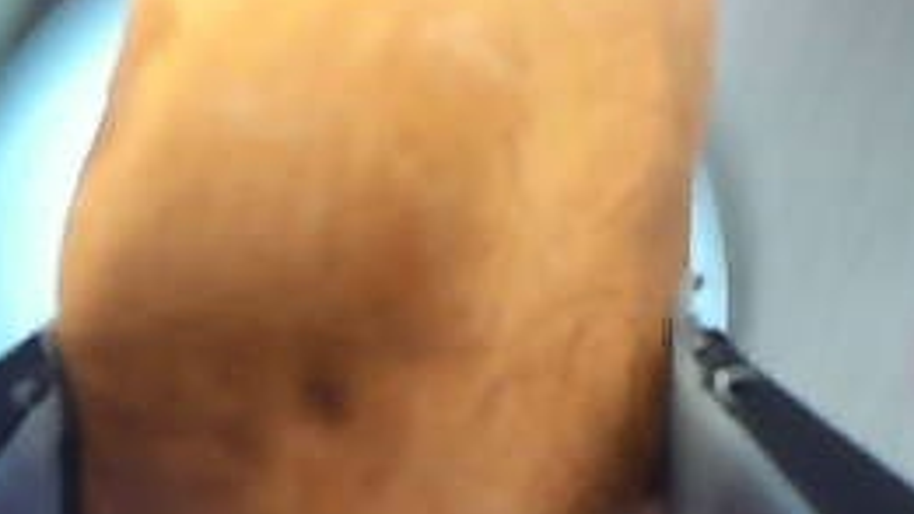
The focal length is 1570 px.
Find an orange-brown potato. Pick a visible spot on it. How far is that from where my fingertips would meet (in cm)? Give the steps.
Where the fingertips would meet: pixel (369, 365), depth ≈ 13.4 cm
Orange-brown potato: pixel (379, 239), depth ≈ 13.9 cm
Forward = object depth - fingertip depth = 13.9 - 13.4 = 0.5 cm
Right of the fingertips ≈ 0.1 cm
Down from the fingertips ≈ -1.0 cm
Total distance = √(forward² + right² + down²) = √(0.5² + 0.1² + (-1.0)²) = 1.1 cm
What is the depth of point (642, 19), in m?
0.149
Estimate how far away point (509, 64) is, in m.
0.141
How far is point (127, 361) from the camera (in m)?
0.146
